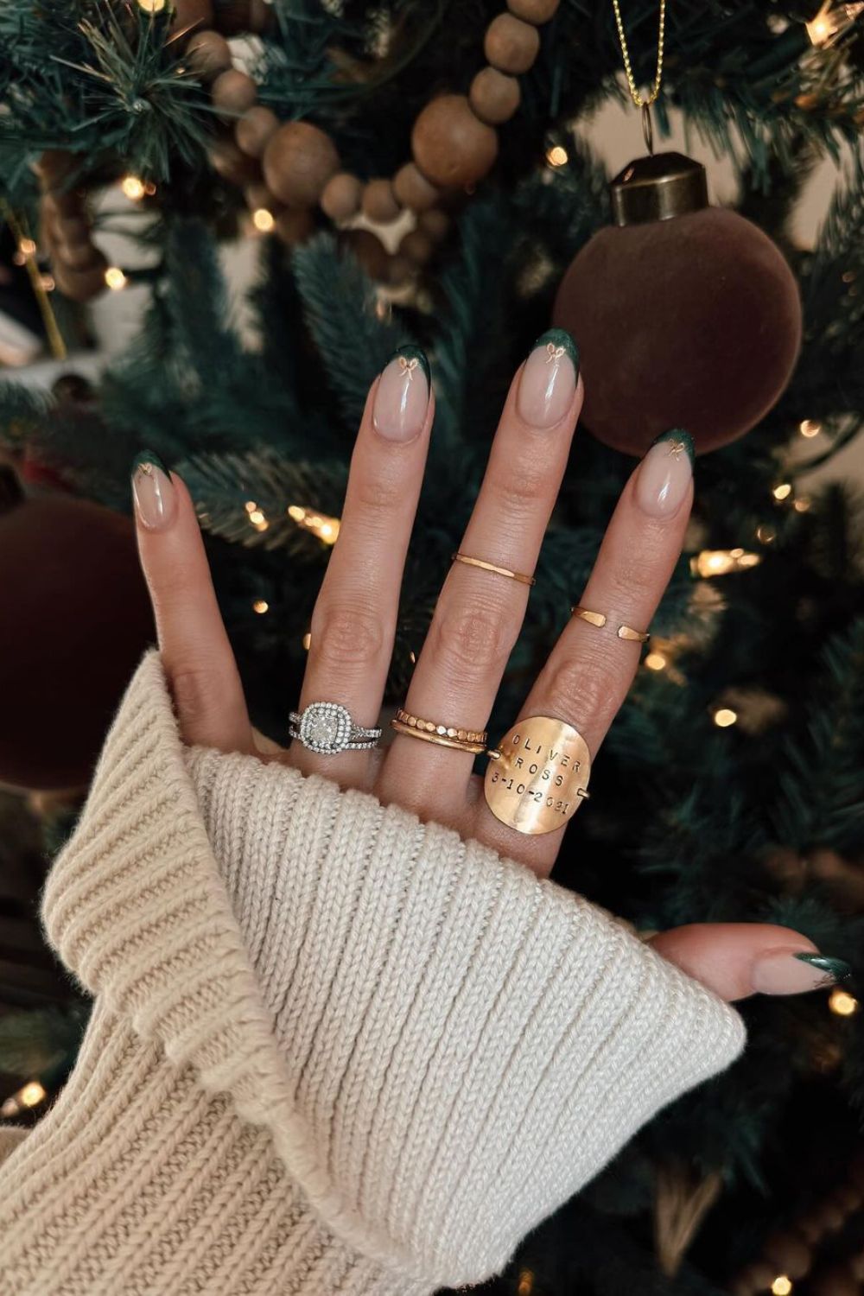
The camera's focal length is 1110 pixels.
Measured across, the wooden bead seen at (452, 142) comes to 2.4 cm.
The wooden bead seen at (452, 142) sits 28.4 cm from the camera.
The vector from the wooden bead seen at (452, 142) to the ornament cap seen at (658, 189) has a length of 6.2 cm.
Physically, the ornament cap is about 2.2 cm in length.
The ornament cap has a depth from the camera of 25.2 cm.
